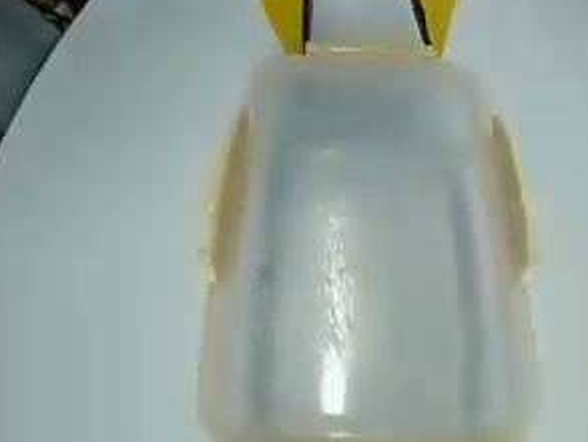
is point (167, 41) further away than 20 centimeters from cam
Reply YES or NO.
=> YES
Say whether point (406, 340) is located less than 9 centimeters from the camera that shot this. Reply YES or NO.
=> NO
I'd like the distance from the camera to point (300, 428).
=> 17.6 centimeters
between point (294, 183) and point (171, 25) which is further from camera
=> point (171, 25)
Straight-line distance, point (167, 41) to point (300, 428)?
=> 32.0 centimeters
